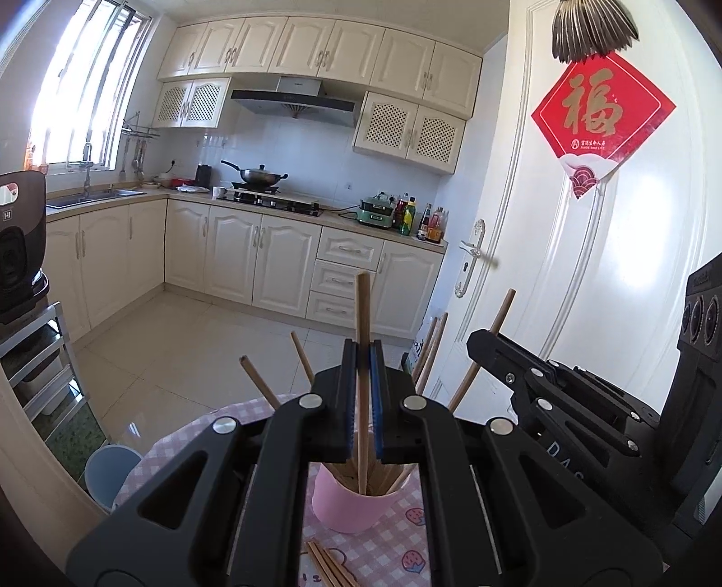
(1) How much extra depth does the spot at (395, 345) have over the spot at (488, 319)?
Solution: 132 centimetres
(2) How much extra depth does the spot at (271, 144) have over the spot at (421, 113)?
Solution: 30 centimetres
(3) Can you estimate how far the spot at (426, 272) is from the spot at (192, 272)?
Solution: 169 centimetres
(4) If you measured straight from the spot at (493, 118) to the spot at (488, 319) with a ruler, what would you get?
Solution: 131 centimetres
(5) What's the distance from my viewpoint to the spot at (426, 272)?
Solution: 183 centimetres
